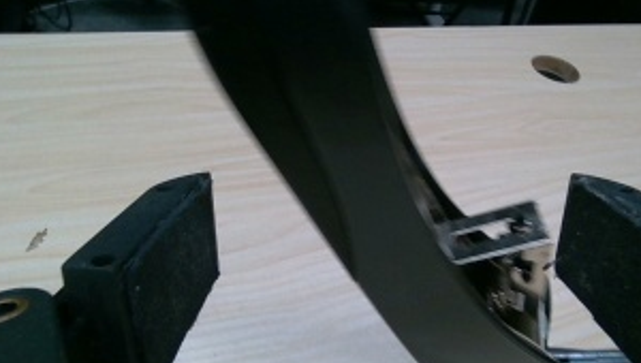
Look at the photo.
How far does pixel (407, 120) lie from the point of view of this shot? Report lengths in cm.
37.0 centimeters

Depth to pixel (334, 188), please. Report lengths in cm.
9.0 centimeters

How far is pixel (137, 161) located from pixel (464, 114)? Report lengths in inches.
10.0 inches

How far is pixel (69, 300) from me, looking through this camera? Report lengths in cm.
7.0 centimeters

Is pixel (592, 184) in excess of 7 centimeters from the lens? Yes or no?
yes

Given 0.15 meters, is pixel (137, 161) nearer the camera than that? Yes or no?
no

